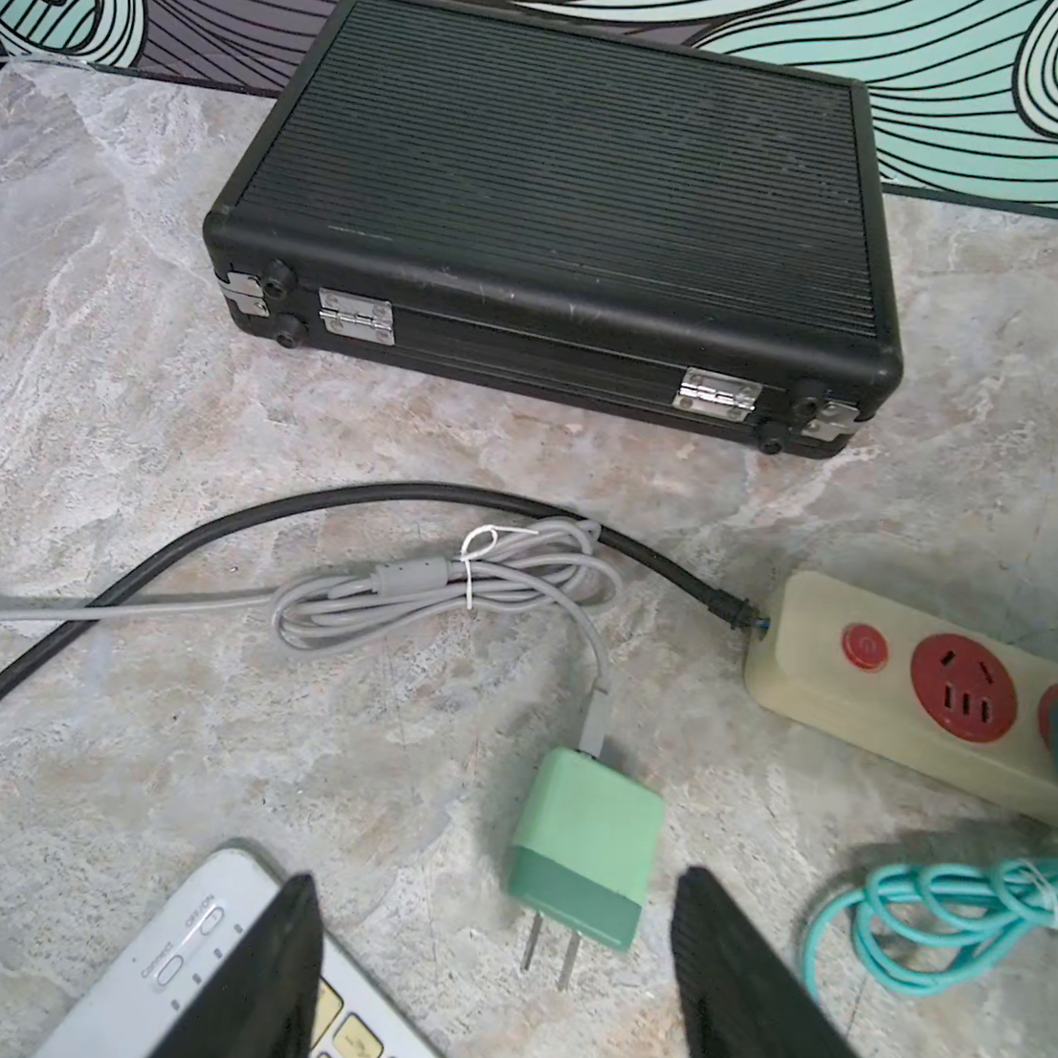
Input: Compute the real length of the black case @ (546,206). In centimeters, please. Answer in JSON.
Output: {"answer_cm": 29.7}
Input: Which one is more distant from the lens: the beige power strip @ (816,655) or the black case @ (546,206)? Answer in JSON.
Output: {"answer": "black case"}
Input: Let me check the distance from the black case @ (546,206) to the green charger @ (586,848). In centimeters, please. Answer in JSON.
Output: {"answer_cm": 24.6}
